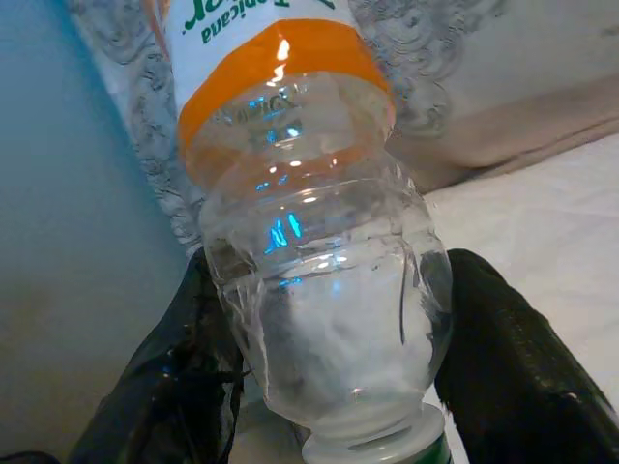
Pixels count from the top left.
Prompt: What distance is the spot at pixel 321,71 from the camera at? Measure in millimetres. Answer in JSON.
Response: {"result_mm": 77}

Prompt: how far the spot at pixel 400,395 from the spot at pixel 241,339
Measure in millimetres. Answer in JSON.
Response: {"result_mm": 31}

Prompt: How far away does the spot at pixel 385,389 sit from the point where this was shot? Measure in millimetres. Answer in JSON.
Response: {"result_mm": 69}

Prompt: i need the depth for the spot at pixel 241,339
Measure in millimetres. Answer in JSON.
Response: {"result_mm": 76}

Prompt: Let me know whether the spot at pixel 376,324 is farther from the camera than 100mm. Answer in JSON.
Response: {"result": false}

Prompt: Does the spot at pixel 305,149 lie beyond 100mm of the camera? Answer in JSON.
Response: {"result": false}

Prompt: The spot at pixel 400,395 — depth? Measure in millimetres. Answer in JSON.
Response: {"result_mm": 70}

